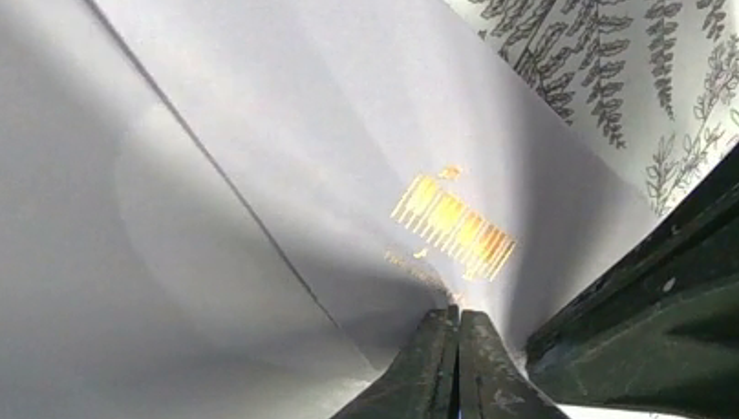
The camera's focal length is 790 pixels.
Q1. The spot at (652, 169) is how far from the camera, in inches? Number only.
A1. 7.1

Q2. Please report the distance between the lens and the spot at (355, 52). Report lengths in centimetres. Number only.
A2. 12.1

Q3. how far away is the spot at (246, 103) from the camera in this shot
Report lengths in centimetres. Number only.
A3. 11.3

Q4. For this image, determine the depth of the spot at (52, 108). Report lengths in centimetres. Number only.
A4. 9.9

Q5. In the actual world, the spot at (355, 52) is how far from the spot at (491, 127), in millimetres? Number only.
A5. 34

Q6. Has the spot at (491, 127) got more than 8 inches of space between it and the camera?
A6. No

